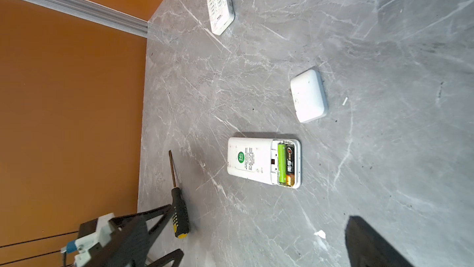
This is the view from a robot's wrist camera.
> width of the cover? A rough figure will do. Spell it out.
Four centimetres
> i need the depth for the cover
A rough figure will do. Spell it out.
Twenty-six centimetres
> Depth to the open remote, please. A rough figure will do. Spell it out.
Twenty-nine centimetres
> wondering how long the cover is
A rough figure will do. Spell it out.
Five centimetres
